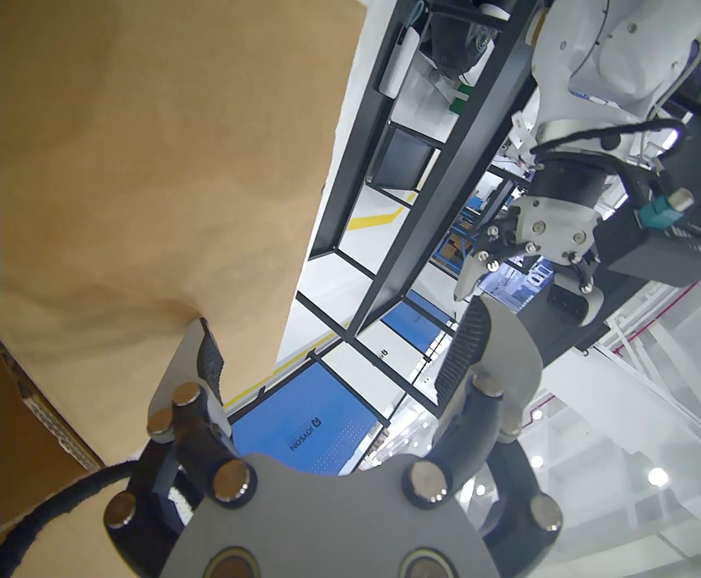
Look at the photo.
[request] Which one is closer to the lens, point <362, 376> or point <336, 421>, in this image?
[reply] point <336, 421>
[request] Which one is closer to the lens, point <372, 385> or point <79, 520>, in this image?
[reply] point <79, 520>
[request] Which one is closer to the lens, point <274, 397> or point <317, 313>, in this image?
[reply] point <317, 313>
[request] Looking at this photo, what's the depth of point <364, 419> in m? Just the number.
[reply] 2.58
